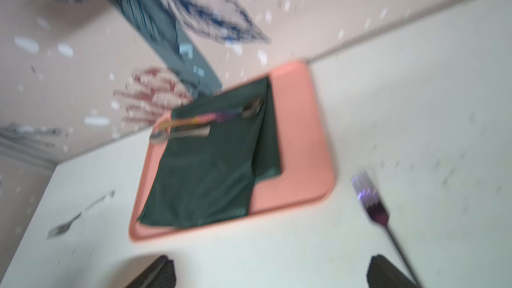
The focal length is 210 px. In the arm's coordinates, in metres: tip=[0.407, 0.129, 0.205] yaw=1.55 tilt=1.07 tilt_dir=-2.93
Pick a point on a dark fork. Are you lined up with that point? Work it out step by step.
Dark fork: at (375, 209)
Going straight down, the gripper lands at: (330, 280)
Error right in the picture ≈ 0.064 m
Error up in the picture ≈ 0.070 m
Picture right, in the arm's axes = (cos(yaw), sin(yaw)) = (cos(1.55), sin(1.55)) = (0.021, 1.000)
Picture up, in the arm's axes = (-sin(yaw), cos(yaw)) = (-1.000, 0.021)
Move = error right · picture right + error up · picture up = 0.064 · (0.021, 1.000) + 0.070 · (-1.000, 0.021) = (-0.069, 0.065) m
New position = tip + move = (0.407, 0.129) + (-0.069, 0.065) = (0.338, 0.194) m
Distance to move = √((-0.069)² + 0.065²) = 0.095 m
Lined up (within 0.02 m)? 0.095 ≥ 0.02, so no
